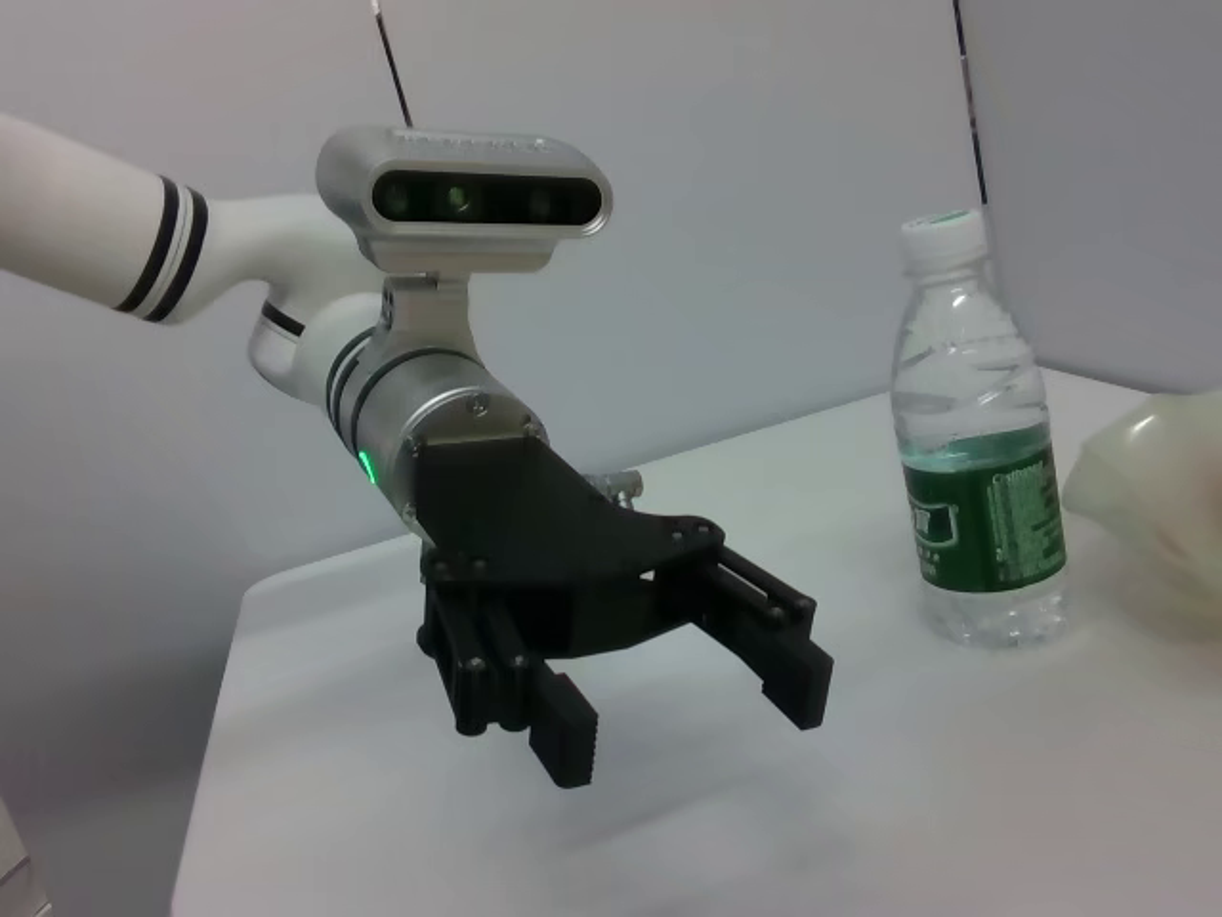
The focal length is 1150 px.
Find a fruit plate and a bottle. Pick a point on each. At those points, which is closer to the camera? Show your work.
Fruit plate: at (1156, 497), depth ≈ 52.6 cm
Bottle: at (978, 461), depth ≈ 46.2 cm
Compare the depths: 46.2 < 52.6
Closer to the camera: bottle
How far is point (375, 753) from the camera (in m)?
0.528
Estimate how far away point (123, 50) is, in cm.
73.9
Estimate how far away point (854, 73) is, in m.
0.850
